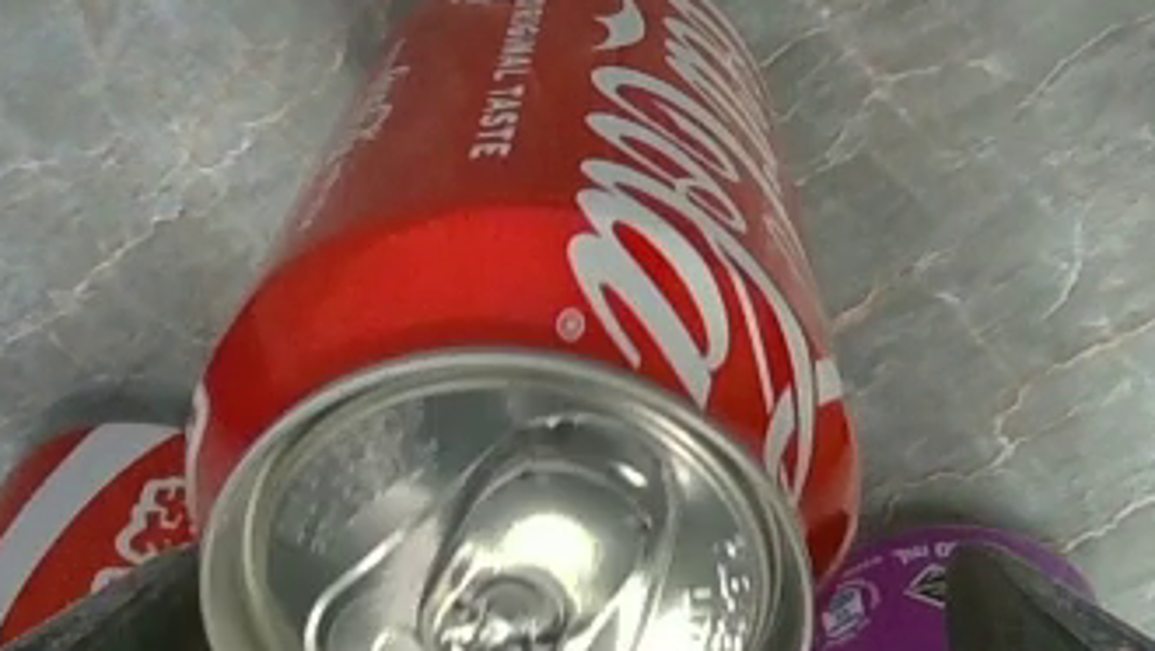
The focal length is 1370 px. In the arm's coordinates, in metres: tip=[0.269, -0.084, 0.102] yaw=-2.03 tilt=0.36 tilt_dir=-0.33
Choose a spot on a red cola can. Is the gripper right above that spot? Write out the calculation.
Red cola can: pixel (526, 456)
Spot straight below the gripper: (577, 562)
Offset right in the picture ≈ -0.002 m
Offset up in the picture ≈ 0.029 m
Picture right, in the arm's axes = (cos(yaw), sin(yaw)) = (cos(-2.03), sin(-2.03)) = (-0.443, -0.896)
Picture up, in the arm's axes = (-sin(yaw), cos(yaw)) = (0.896, -0.443)
Move = offset right × picture right + offset up × picture up = -0.002 × (-0.443, -0.896) + 0.029 × (0.896, -0.443) = (0.027, -0.011) m
New position = tip + move = (0.269, -0.084) + (0.027, -0.011) = (0.296, -0.095) m
Distance to move = √(0.027² + (-0.011)²) = 0.029 m
Lined up (within 0.02 m)? 0.029 ≥ 0.02, so no
